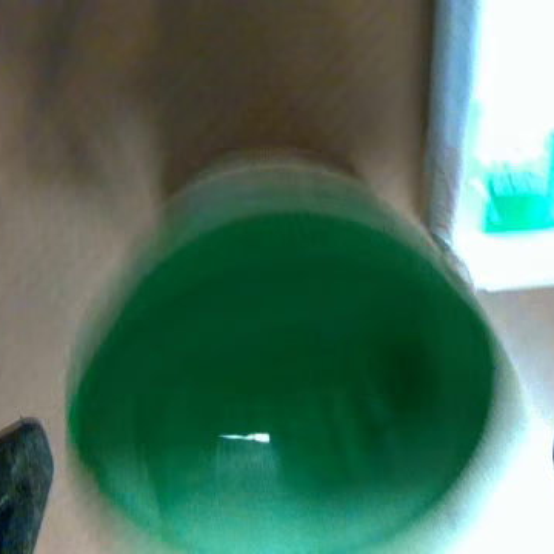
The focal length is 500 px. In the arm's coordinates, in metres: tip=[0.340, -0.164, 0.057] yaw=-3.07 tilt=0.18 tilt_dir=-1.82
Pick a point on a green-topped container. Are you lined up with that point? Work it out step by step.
Green-topped container: at (283, 370)
Going straight down, the gripper lands at: (291, 458)
Offset right in the image: about -0.001 m
Offset up in the image: about 0.025 m
Image right, in the arm's axes = (cos(yaw), sin(yaw)) = (cos(-3.07), sin(-3.07)) = (-0.997, -0.072)
Image up, in the arm's axes = (-sin(yaw), cos(yaw)) = (0.072, -0.997)
Move = offset right * image right + offset up * image up = -0.001 * (-0.997, -0.072) + 0.025 * (0.072, -0.997) = (0.003, -0.025) m
New position = tip + move = (0.340, -0.164) + (0.003, -0.025) = (0.343, -0.189) m
Distance to move = sqrt(0.003^2 + (-0.025)^2) = 0.025 m
Lined up (within 0.02 m)? 0.025 >= 0.02, so no
